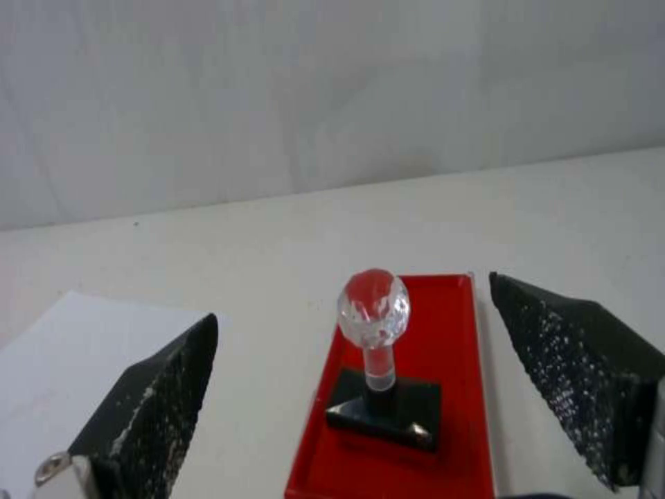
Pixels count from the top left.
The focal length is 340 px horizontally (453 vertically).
Distance (the point at (x=614, y=119), the point at (x=253, y=208)) (cm) = 42.9
the point at (x=438, y=23) depth (cm) = 35.4
farther from lens, the point at (x=614, y=119) or the point at (x=102, y=175) = point at (x=102, y=175)
the point at (x=184, y=23) camera distance (cm) = 39.5
the point at (x=102, y=175) → the point at (x=184, y=23) length (cm) = 23.2
